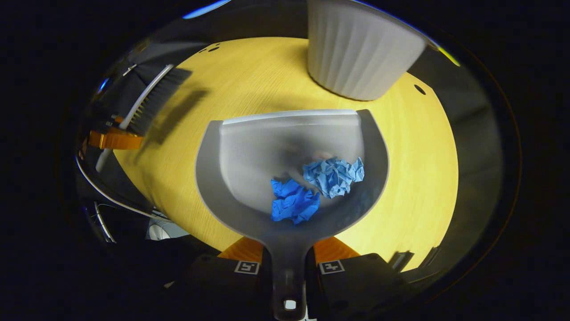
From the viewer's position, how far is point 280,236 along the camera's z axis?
0.366 feet

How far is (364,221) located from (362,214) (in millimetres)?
93

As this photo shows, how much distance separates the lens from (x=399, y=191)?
0.561 ft

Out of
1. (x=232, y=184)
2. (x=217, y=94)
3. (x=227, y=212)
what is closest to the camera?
(x=227, y=212)

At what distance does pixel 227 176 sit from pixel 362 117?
0.184 m

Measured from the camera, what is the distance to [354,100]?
0.219m

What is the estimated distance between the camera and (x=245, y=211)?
0.141m

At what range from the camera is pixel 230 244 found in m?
0.164

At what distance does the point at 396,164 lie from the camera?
0.182 meters

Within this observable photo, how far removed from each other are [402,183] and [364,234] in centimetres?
11.3

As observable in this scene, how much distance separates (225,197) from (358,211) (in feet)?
0.446

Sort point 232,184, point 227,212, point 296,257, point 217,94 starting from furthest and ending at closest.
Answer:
point 217,94 > point 232,184 > point 227,212 > point 296,257

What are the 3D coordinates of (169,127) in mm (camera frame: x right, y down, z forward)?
(-263, -93, 232)

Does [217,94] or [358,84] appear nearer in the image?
[358,84]

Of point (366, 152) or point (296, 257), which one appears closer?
point (296, 257)

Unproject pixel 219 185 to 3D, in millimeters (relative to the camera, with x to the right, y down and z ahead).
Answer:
(-76, 27, 149)

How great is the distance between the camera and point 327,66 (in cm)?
16.6

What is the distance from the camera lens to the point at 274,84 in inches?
9.44

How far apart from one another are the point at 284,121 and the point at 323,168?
7.7 cm

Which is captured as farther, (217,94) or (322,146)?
(217,94)

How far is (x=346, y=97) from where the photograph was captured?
0.221 m

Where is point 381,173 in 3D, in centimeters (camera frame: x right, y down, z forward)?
(9.0, 1.0, 11.3)

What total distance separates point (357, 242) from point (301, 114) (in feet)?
0.693
